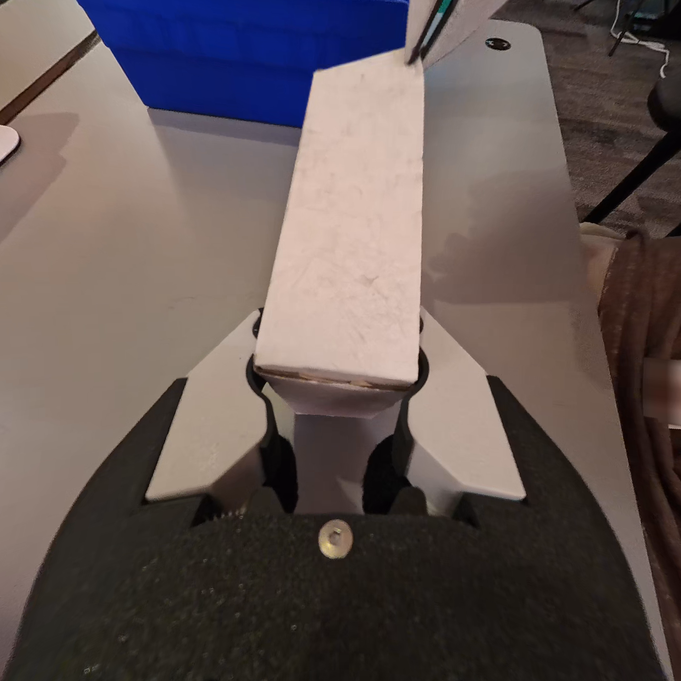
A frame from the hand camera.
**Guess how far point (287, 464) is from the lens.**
17.3 cm

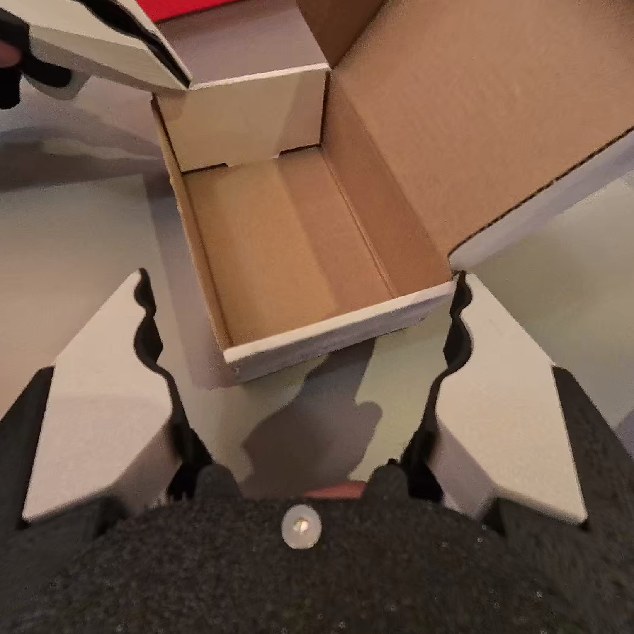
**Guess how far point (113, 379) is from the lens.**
7.8 cm

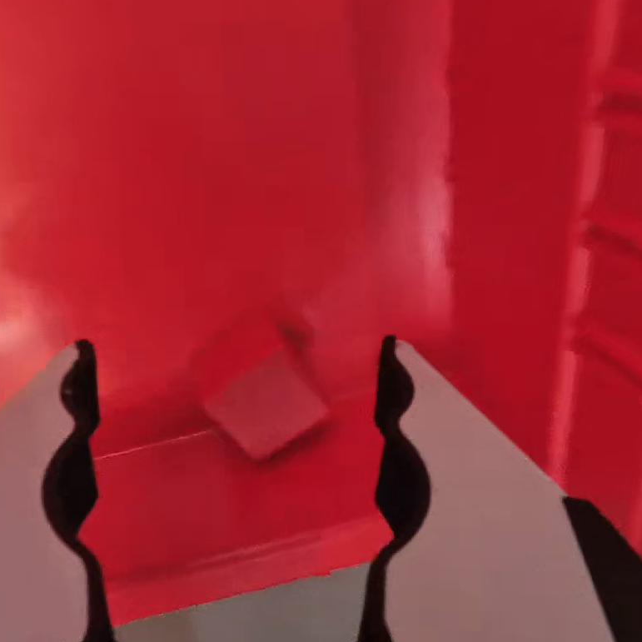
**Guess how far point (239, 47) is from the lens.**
15.8 cm

